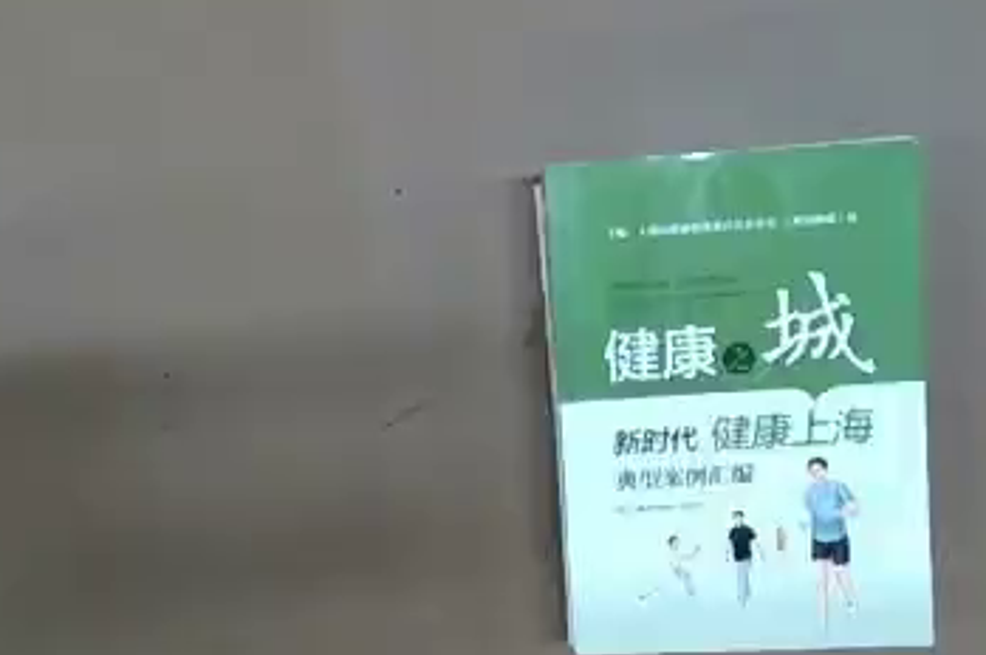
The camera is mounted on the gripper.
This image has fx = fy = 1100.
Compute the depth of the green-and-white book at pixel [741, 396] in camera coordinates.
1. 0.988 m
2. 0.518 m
2
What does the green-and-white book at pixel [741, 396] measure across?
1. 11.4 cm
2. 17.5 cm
2
